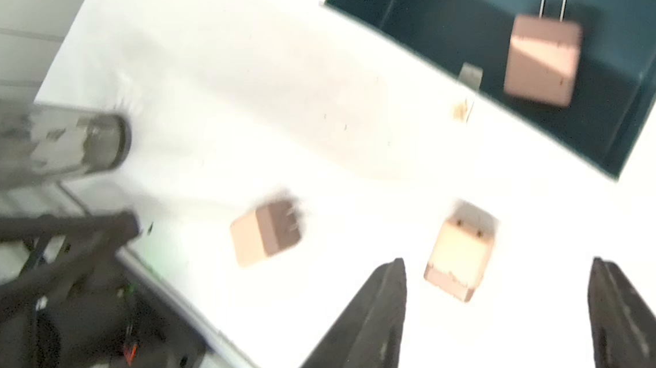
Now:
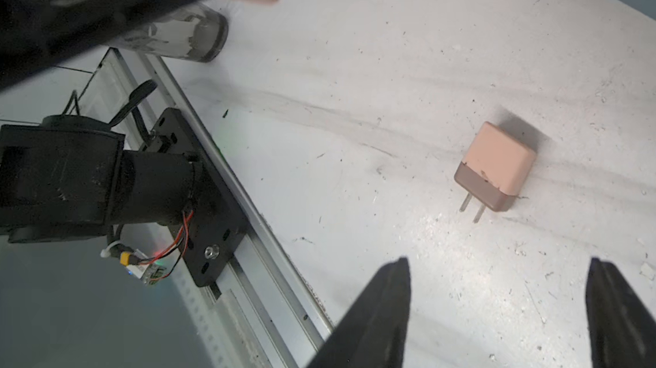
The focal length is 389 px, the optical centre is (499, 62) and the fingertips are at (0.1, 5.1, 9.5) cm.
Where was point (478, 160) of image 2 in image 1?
[444, 261]
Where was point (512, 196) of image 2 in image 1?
[475, 287]
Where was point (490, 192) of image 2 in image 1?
[459, 289]
